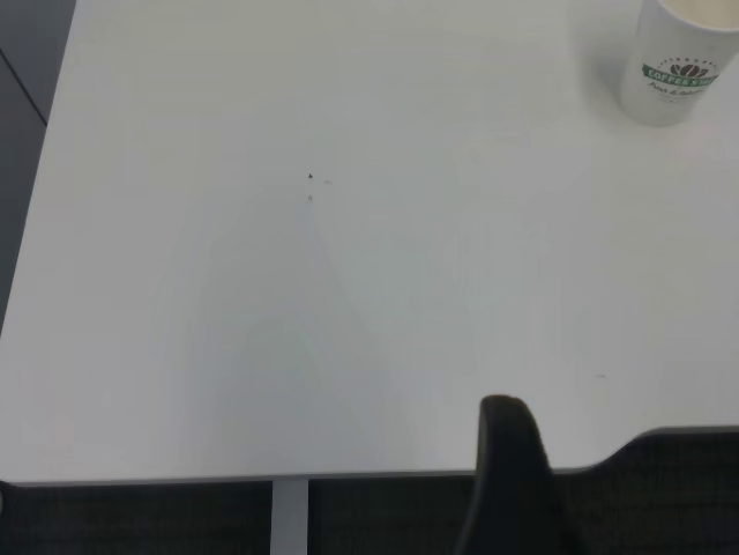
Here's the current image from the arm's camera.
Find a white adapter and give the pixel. This image doesn't seem to have a white adapter in it.
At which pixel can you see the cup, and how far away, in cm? (681, 64), 52.1 centimetres
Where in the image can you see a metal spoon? This photo doesn't show any metal spoon.
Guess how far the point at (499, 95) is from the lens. 61.0 centimetres
